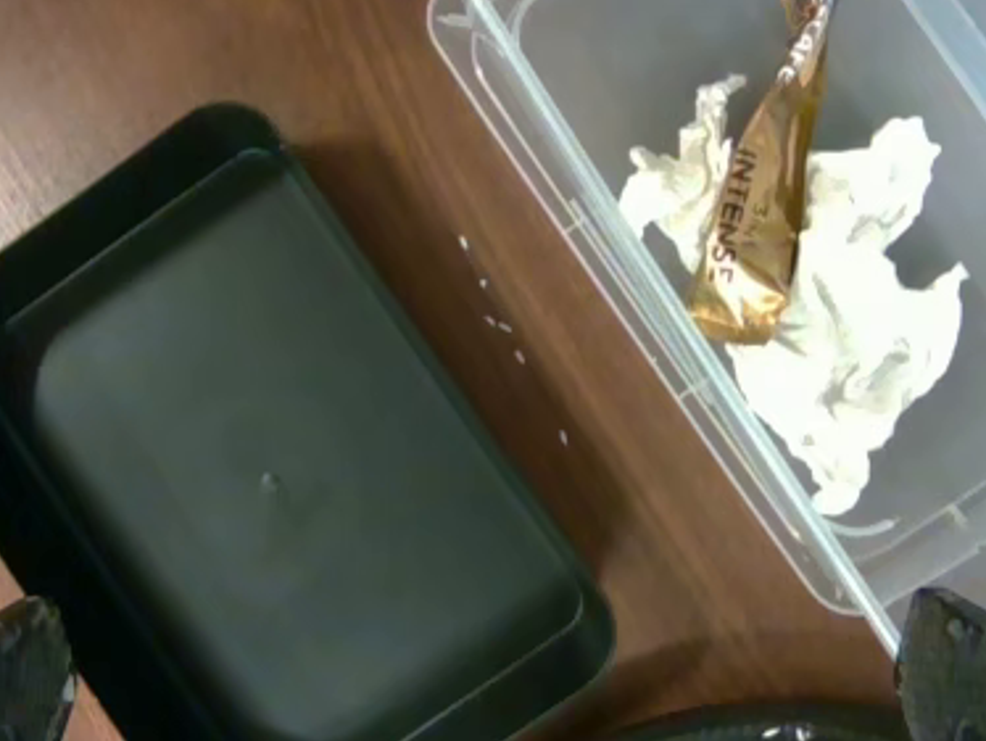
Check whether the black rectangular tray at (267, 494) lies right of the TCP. nope
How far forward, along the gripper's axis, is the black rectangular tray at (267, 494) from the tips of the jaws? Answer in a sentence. It's 23.1 cm.
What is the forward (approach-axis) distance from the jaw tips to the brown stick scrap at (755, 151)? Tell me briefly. Roughly 26.0 cm ahead of the tips.
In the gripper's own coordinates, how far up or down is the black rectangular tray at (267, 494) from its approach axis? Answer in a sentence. Shift 15.2 cm down.
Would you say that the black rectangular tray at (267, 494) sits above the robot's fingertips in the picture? Yep.
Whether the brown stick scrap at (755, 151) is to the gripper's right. yep
